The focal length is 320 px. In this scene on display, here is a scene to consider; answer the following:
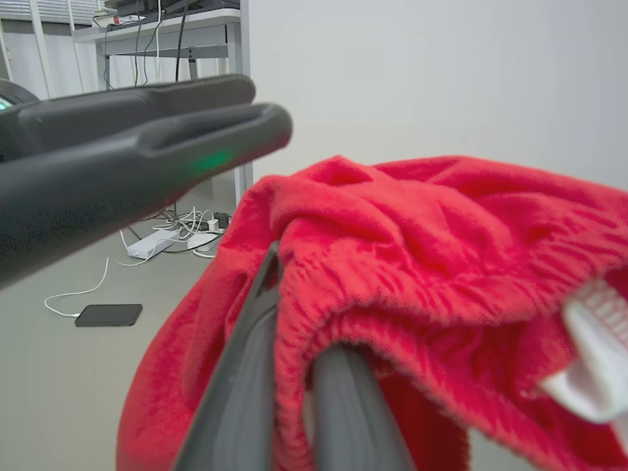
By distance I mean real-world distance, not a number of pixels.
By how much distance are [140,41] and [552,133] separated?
1.339m

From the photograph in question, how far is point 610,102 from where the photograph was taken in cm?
42.9

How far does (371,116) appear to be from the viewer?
62.0cm

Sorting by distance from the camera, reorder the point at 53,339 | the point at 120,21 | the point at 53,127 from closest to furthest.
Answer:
the point at 53,127 → the point at 53,339 → the point at 120,21

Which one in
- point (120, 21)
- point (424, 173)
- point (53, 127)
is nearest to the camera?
point (53, 127)

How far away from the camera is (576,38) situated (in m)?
0.426

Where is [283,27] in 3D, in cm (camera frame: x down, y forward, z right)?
(-43.5, 65.7, -6.4)

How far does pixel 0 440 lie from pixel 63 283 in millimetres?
581

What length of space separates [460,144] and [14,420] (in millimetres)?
1000

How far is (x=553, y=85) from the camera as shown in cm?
45.8

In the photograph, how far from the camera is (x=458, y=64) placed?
51.2 cm

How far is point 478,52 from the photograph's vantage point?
49.2 cm

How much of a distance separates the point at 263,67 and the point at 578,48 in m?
0.570

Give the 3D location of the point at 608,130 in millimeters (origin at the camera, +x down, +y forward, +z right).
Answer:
(-144, 441, 404)

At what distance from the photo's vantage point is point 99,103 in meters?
0.089

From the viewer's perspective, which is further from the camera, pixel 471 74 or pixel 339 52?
pixel 339 52

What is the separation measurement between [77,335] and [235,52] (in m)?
0.906

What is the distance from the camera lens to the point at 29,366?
0.706m

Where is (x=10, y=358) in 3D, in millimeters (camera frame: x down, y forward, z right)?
(304, 723, -750)

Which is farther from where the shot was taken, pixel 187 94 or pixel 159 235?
pixel 159 235

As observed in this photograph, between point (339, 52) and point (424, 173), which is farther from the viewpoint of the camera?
point (339, 52)

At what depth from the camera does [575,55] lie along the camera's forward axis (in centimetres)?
43.2

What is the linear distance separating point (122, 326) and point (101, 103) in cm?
92.1
